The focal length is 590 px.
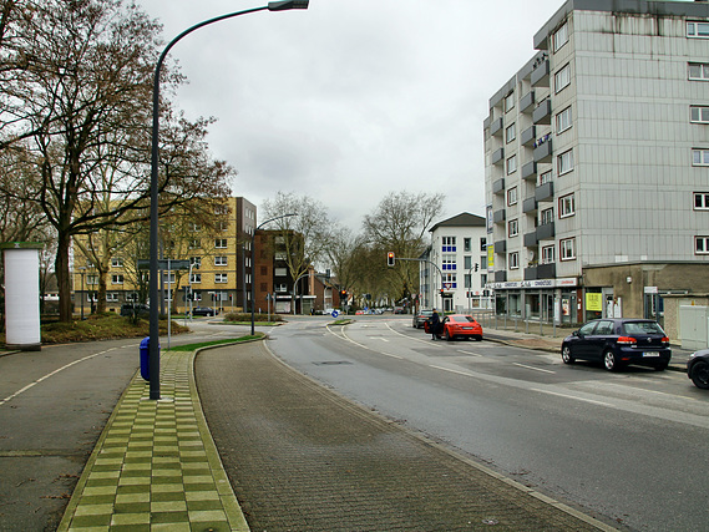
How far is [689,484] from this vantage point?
5793 mm

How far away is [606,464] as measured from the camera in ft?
21.8

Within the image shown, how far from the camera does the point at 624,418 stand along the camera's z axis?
30.8ft

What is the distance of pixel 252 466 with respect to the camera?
6.47 m

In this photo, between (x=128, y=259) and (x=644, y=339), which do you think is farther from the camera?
(x=128, y=259)

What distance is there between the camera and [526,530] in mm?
4587

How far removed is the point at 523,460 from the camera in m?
6.85

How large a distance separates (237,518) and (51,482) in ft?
7.39

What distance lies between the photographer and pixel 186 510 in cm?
476

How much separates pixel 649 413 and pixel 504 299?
4474 cm

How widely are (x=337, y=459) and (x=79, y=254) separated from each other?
50486 mm

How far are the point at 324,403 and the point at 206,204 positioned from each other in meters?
18.0

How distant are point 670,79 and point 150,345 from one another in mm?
39852

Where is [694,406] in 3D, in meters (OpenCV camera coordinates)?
(5.92, 2.45, 10.41)

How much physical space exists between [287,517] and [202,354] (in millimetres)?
18508

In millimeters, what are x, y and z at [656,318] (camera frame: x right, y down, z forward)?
(13544, 2353, 26833)

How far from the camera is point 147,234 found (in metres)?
41.4

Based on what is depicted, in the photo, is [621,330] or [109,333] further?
[109,333]

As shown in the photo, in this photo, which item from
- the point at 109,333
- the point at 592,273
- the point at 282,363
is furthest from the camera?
the point at 592,273

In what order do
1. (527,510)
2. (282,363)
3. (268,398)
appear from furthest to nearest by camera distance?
(282,363), (268,398), (527,510)

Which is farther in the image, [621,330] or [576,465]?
[621,330]

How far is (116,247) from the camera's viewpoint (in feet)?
140

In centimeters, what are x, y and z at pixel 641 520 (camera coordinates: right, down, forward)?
(232, 206, 484)
